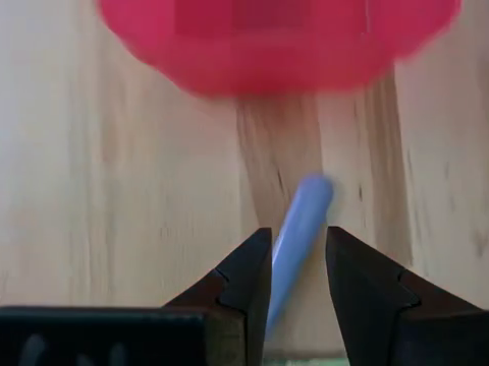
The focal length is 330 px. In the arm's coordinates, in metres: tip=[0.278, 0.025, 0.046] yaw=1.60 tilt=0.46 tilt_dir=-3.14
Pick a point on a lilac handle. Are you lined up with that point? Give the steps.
Lilac handle: pixel (286, 255)
Where the gripper would land: (293, 237)
Offset right in the picture ≈ -0.003 m
Offset up in the picture ≈ -0.009 m
Picture right, in the arm's axes = (cos(yaw), sin(yaw)) = (cos(1.60), sin(1.60)) = (-0.029, 1.000)
Picture up, in the arm's axes = (-sin(yaw), cos(yaw)) = (-1.000, -0.029)
Move = offset right × picture right + offset up × picture up = -0.003 × (-0.029, 1.000) + (-0.009) × (-1.000, -0.029) = (0.009, -0.003) m
Target = tip + move = (0.278, 0.025) + (0.009, -0.003) = (0.287, 0.022) m
Distance to move = √(0.009² + (-0.003)²) = 0.009 m
Lined up (within 0.02 m)? 0.009 < 0.02, so yes
